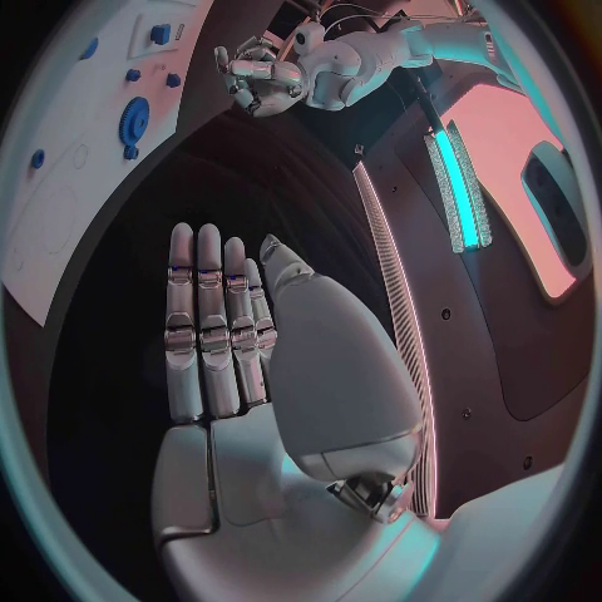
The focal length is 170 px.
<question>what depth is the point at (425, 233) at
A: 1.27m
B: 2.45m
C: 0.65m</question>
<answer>A</answer>
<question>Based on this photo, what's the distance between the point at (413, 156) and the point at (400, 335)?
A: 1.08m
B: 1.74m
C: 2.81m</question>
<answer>B</answer>
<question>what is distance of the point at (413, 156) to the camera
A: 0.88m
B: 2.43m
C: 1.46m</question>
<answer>C</answer>
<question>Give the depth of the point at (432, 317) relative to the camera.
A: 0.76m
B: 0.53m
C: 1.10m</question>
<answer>C</answer>
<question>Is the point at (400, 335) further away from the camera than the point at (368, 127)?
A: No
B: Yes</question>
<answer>A</answer>
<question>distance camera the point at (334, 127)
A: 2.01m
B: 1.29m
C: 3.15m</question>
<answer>A</answer>
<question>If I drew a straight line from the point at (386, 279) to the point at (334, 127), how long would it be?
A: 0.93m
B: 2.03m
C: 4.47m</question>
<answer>B</answer>
